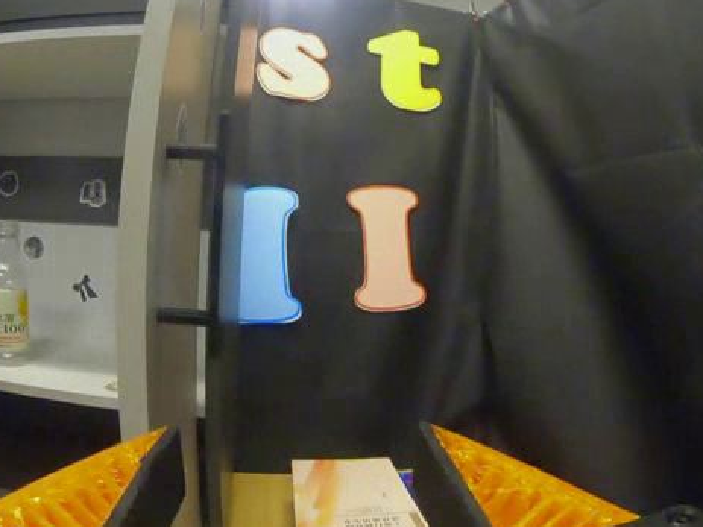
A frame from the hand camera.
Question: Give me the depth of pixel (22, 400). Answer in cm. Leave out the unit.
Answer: 68.5

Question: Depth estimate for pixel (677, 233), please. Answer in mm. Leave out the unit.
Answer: 648

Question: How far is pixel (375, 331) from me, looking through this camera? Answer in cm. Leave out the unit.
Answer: 102.4

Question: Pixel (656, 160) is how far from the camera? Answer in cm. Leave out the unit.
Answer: 68.3

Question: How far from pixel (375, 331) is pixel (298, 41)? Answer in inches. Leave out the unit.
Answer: 30.5

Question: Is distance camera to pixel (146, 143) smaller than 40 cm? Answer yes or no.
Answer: yes

